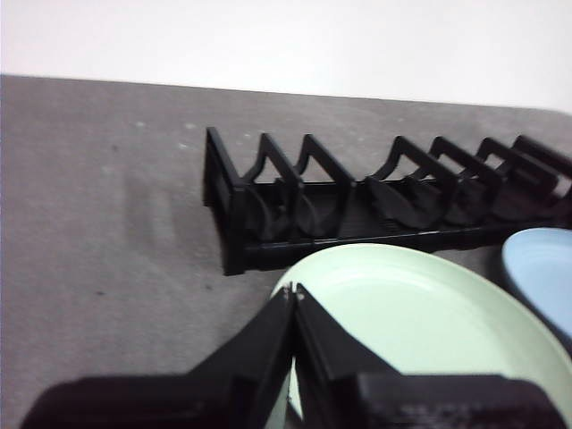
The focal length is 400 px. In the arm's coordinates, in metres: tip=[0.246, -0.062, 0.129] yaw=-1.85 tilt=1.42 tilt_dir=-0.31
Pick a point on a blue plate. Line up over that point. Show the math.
Blue plate: at (541, 269)
Where the gripper would land: below the picture
Gap right in the picture: about 0.270 m
Gap up in the picture: about 0.222 m
Picture right, in the arm's axes = (cos(yaw), sin(yaw)) = (cos(-1.85), sin(-1.85)) = (-0.276, -0.961)
Picture up, in the arm's axes = (-sin(yaw), cos(yaw)) = (0.961, -0.276)
Move = gap right * picture right + gap up * picture up = 0.270 * (-0.276, -0.961) + 0.222 * (0.961, -0.276) = (0.139, -0.321) m
Goal = tip + move = (0.246, -0.062) + (0.139, -0.321) = (0.385, -0.383) m
Distance to move = sqrt(0.139^2 + (-0.321)^2) = 0.350 m
Lined up before the move (within 0.02 m)? 0.350 >= 0.02, so no
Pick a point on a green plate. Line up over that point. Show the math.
Green plate: at (421, 313)
Where the gripper would land: below the picture
Gap right in the picture: about 0.124 m
Gap up in the picture: about 0.138 m
Picture right, in the arm's axes = (cos(yaw), sin(yaw)) = (cos(-1.85), sin(-1.85)) = (-0.276, -0.961)
Picture up, in the arm's axes = (-sin(yaw), cos(yaw)) = (0.961, -0.276)
Move = gap right * picture right + gap up * picture up = 0.124 * (-0.276, -0.961) + 0.138 * (0.961, -0.276) = (0.098, -0.157) m
Goal = tip + move = (0.246, -0.062) + (0.098, -0.157) = (0.344, -0.219) m
Distance to move = sqrt(0.098^2 + (-0.157)^2) = 0.185 m
Lined up before the move (within 0.02 m)? 0.185 >= 0.02, so no
